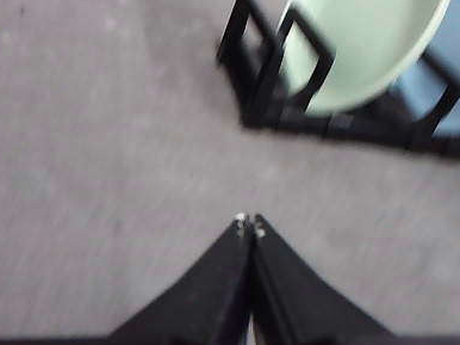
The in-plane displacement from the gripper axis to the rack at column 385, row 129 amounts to 5.0 in right and 4.3 in down.
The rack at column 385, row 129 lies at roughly 19.7 in from the camera.
